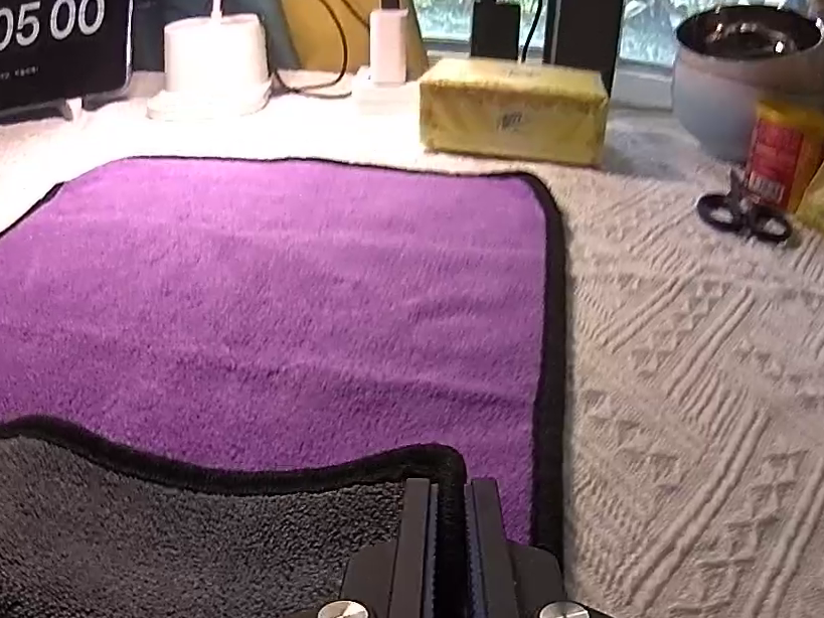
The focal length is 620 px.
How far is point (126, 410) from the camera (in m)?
0.183
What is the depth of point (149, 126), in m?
0.448
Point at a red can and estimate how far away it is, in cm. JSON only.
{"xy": [788, 153], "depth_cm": 33.6}
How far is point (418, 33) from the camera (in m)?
0.481
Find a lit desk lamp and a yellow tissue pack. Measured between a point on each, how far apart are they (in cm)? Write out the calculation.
Lit desk lamp: at (214, 62), depth ≈ 47.3 cm
Yellow tissue pack: at (513, 110), depth ≈ 37.5 cm
Difference across the image ≈ 25.9 cm
Depth difference = 47.3 − 37.5 = 9.8 cm
Distance = √(difference across the image² + depth difference²) = √(25.9² + 9.8²) = 27.7 cm
